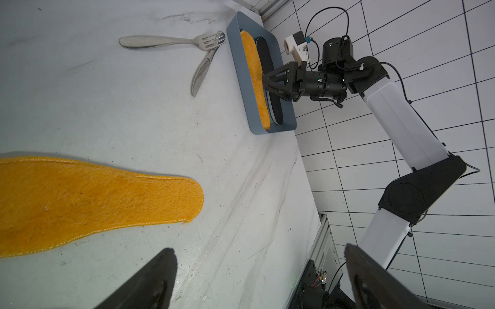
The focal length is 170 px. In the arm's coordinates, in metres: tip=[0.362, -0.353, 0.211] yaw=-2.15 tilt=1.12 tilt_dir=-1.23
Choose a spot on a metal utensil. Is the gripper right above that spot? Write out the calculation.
Metal utensil: pixel (208, 42)
Spot straight below the gripper: (132, 235)
Offset right in the image ≈ 0.063 m
Offset up in the image ≈ 0.336 m
Image right, in the arm's axes = (cos(yaw), sin(yaw)) = (cos(-2.15), sin(-2.15)) = (-0.547, -0.837)
Image up, in the arm's axes = (-sin(yaw), cos(yaw)) = (0.837, -0.547)
Move = offset right × image right + offset up × image up = 0.063 × (-0.547, -0.837) + 0.336 × (0.837, -0.547) = (0.247, -0.237) m
New position = tip + move = (0.362, -0.353) + (0.247, -0.237) = (0.609, -0.590) m
Length of the move = √(0.247² + (-0.237)²) = 0.342 m
Lined up (within 0.02 m)? 0.342 ≥ 0.02, so no
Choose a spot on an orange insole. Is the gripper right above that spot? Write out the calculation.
Orange insole: pixel (66, 200)
Spot straight below the gripper: (132, 235)
Offset right in the image ≈ -0.064 m
Offset up in the image ≈ 0.034 m
Image right, in the arm's axes = (cos(yaw), sin(yaw)) = (cos(-2.15), sin(-2.15)) = (-0.547, -0.837)
Image up, in the arm's axes = (-sin(yaw), cos(yaw)) = (0.837, -0.547)
Move = offset right × image right + offset up × image up = -0.064 × (-0.547, -0.837) + 0.034 × (0.837, -0.547) = (0.063, 0.035) m
New position = tip + move = (0.362, -0.353) + (0.063, 0.035) = (0.425, -0.318) m
Length of the move = √(0.063² + 0.035²) = 0.072 m
Lined up (within 0.02 m)? 0.072 ≥ 0.02, so no
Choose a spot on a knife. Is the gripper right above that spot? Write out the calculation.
Knife: pixel (201, 70)
Spot straight below the gripper: (132, 235)
Offset right in the image ≈ 0.059 m
Offset up in the image ≈ 0.270 m
Image right, in the arm's axes = (cos(yaw), sin(yaw)) = (cos(-2.15), sin(-2.15)) = (-0.547, -0.837)
Image up, in the arm's axes = (-sin(yaw), cos(yaw)) = (0.837, -0.547)
Move = offset right × image right + offset up × image up = 0.059 × (-0.547, -0.837) + 0.270 × (0.837, -0.547) = (0.194, -0.197) m
New position = tip + move = (0.362, -0.353) + (0.194, -0.197) = (0.556, -0.550) m
Length of the move = √(0.194² + (-0.197)²) = 0.276 m
Lined up (within 0.02 m)? 0.276 ≥ 0.02, so no
